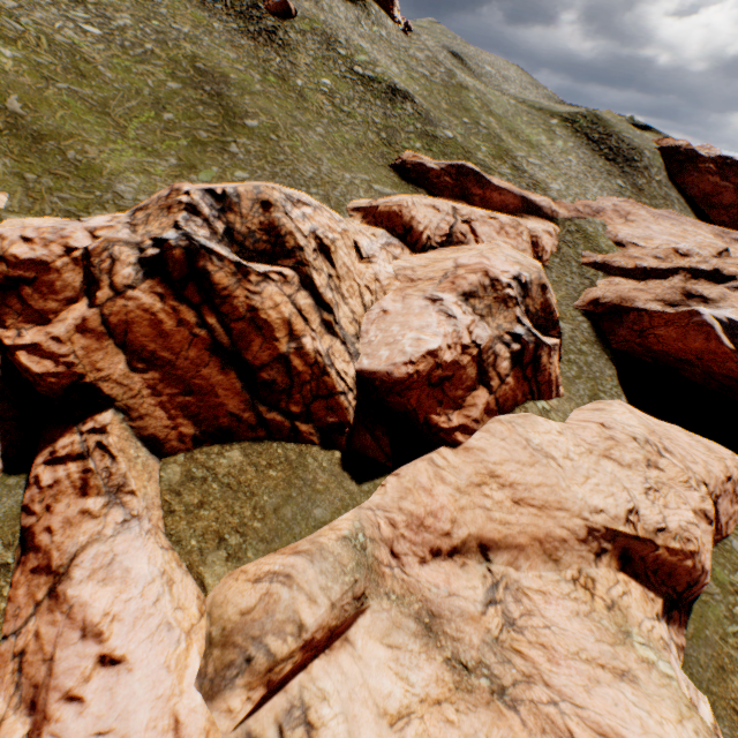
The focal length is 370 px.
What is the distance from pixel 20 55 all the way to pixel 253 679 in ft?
128

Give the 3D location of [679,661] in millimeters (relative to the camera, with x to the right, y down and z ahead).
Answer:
(13133, 12353, 15594)

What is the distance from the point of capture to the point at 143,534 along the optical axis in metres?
13.2

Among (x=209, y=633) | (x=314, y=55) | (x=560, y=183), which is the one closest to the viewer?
(x=209, y=633)

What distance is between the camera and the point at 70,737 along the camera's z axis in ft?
31.2

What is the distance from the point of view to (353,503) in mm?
16734

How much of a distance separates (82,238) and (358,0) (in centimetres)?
5791

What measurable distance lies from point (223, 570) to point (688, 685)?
64.0 feet

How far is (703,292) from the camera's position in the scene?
28531mm

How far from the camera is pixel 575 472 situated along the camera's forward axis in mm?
18953

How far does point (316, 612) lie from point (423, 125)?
47.1m

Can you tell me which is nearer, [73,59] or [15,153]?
[15,153]

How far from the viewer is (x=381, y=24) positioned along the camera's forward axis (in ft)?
169

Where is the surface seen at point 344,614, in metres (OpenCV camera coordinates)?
(-0.86, 8.50, 12.80)

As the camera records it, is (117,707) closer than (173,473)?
Yes

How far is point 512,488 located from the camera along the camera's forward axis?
687 inches

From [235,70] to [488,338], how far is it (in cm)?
3585

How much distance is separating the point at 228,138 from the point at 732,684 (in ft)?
146

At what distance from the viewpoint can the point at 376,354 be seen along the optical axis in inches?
754

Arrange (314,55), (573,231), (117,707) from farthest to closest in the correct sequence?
(314,55) > (573,231) > (117,707)

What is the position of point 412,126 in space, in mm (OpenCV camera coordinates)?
(4827, -27094, 41188)

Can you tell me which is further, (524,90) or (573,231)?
(524,90)

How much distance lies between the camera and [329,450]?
17719 millimetres
